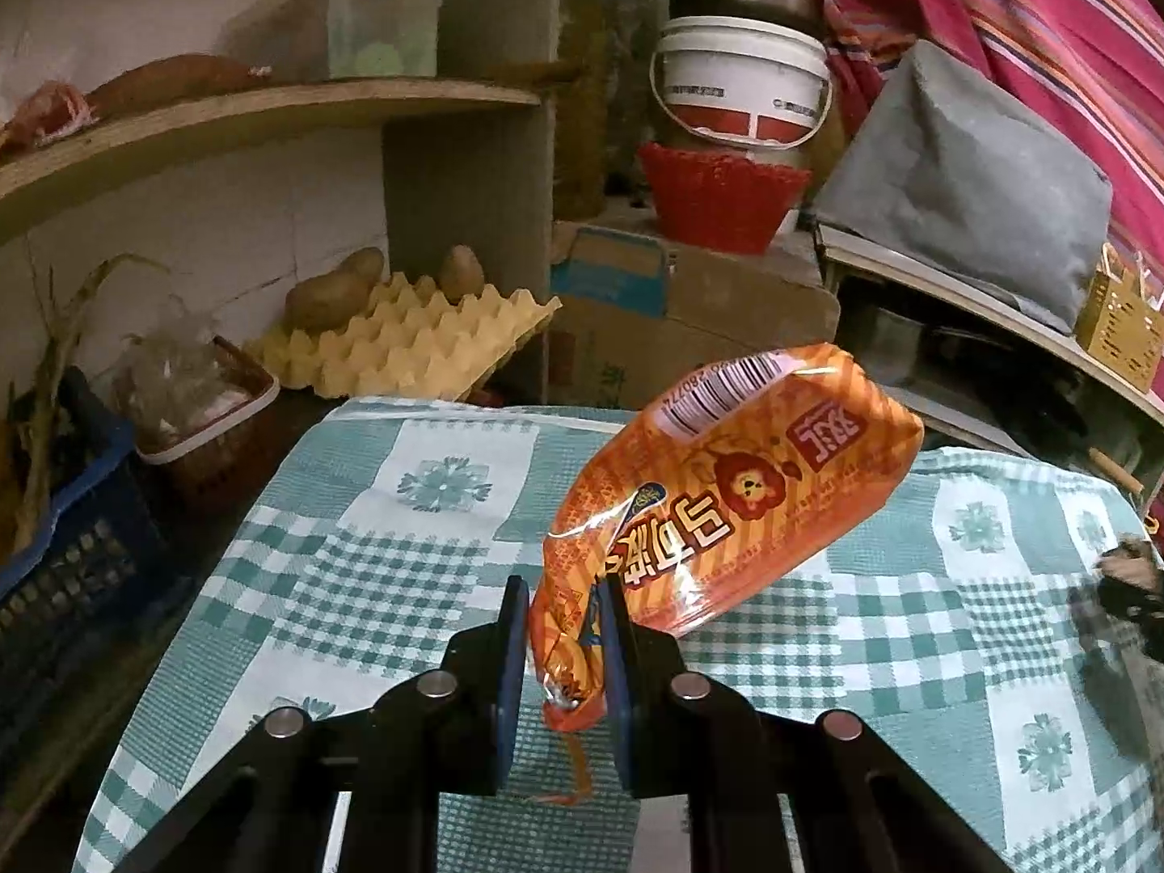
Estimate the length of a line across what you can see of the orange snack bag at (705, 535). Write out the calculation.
Physical size ≈ 5.8 cm
Edge pixels: (625, 428), (750, 595)
Size in pixels = sqrt((750 - 625)^2 + (595 - 428)^2) = 209 px
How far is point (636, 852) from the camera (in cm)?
12.1
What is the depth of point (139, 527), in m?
0.231
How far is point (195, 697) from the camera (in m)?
0.147
